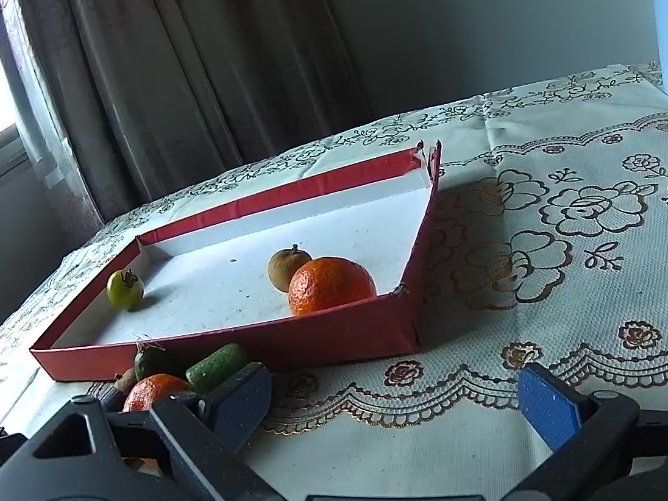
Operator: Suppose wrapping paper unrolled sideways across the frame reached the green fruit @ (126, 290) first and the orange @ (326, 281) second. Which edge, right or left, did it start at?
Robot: left
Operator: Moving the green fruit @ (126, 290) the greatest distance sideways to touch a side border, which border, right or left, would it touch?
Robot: right
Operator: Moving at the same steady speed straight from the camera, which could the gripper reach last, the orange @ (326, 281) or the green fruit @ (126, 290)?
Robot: the green fruit
